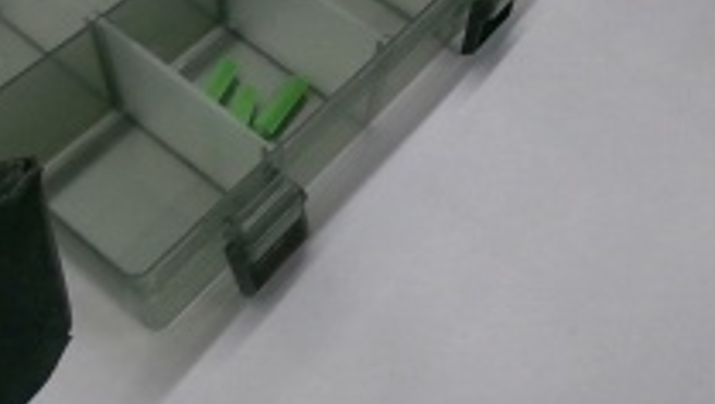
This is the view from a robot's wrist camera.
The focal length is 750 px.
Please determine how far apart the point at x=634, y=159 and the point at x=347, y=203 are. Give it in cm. 10cm
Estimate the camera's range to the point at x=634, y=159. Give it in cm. 26cm
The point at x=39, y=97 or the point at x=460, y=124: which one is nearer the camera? the point at x=39, y=97
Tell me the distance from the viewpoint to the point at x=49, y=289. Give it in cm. 9cm
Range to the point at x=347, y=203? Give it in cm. 23cm
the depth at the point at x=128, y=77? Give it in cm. 22cm
